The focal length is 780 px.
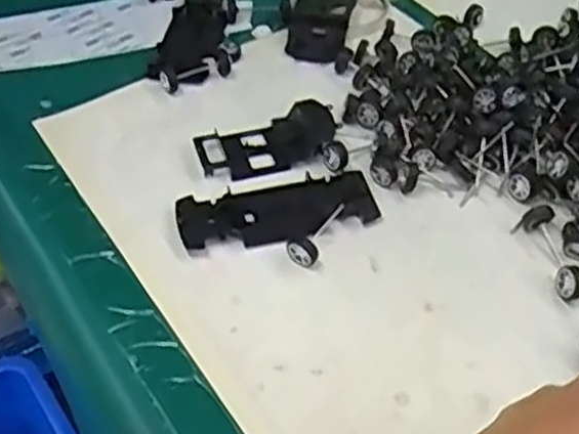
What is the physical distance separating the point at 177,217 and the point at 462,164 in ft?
0.624

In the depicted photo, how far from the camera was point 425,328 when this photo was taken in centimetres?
44.4

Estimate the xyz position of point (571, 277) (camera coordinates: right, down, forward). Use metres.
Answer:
(0.161, 0.035, 0.451)

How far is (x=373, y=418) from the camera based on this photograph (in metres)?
0.405

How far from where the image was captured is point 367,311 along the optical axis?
450 millimetres

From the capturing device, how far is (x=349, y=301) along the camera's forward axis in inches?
17.91

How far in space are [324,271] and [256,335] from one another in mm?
61

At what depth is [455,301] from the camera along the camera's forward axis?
456 millimetres

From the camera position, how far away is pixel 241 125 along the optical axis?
55.6cm

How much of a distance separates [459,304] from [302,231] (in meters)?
0.104

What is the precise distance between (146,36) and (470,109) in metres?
0.275

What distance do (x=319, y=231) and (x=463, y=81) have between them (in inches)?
6.72

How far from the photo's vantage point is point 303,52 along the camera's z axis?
0.618 meters

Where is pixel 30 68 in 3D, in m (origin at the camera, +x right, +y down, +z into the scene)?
(-0.207, -0.119, 0.622)

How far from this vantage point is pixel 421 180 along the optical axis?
0.518 meters

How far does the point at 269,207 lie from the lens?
1.653 feet

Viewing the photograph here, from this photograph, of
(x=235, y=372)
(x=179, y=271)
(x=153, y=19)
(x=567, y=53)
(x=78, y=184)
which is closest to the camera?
(x=235, y=372)

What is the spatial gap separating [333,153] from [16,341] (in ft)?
2.133

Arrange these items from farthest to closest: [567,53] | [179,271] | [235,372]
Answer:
1. [567,53]
2. [179,271]
3. [235,372]

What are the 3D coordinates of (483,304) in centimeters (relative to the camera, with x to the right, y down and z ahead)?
(11.2, 5.1, 45.5)

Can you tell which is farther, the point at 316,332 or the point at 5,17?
the point at 5,17

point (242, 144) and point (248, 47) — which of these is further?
point (248, 47)

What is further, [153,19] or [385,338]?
[153,19]
